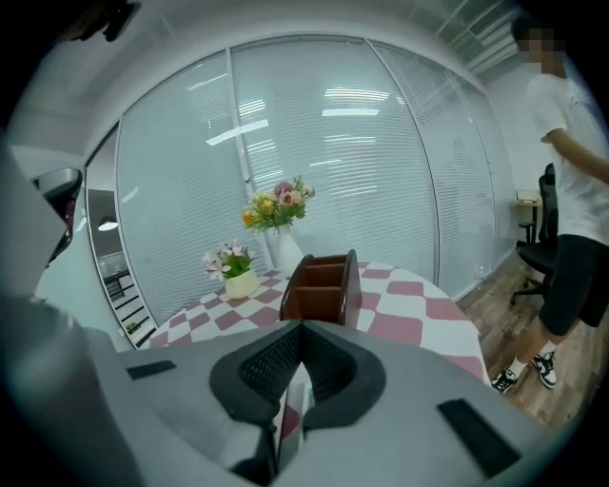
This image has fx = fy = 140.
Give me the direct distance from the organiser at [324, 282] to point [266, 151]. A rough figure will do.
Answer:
roughly 68 cm
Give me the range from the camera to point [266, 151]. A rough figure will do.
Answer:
roughly 61 cm
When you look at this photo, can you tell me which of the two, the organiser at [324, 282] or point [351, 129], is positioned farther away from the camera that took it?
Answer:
point [351, 129]
